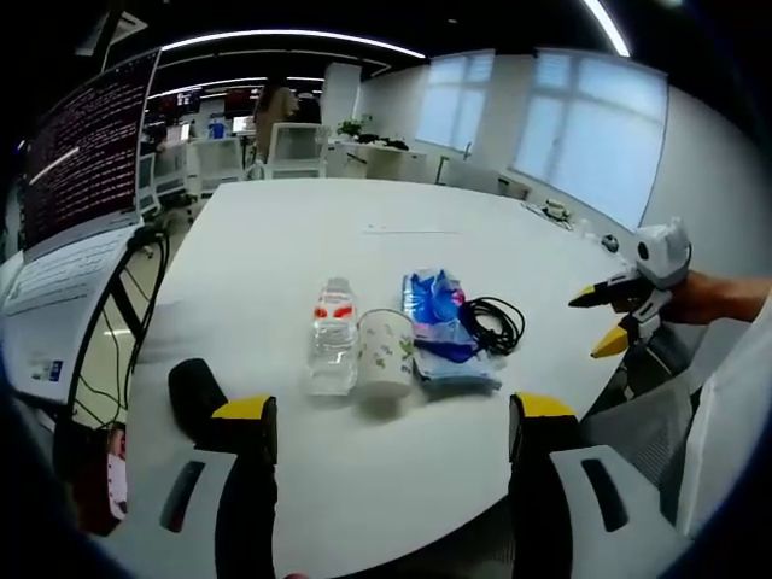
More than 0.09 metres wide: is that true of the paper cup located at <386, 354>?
no

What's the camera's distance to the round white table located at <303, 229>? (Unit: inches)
~22.0 inches

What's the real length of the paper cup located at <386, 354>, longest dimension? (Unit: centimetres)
~9.1 centimetres

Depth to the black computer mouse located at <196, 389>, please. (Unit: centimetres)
~18.7 centimetres

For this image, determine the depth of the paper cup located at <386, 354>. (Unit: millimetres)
~238 millimetres

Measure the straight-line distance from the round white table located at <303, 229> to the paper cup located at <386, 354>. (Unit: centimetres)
~42.9 centimetres

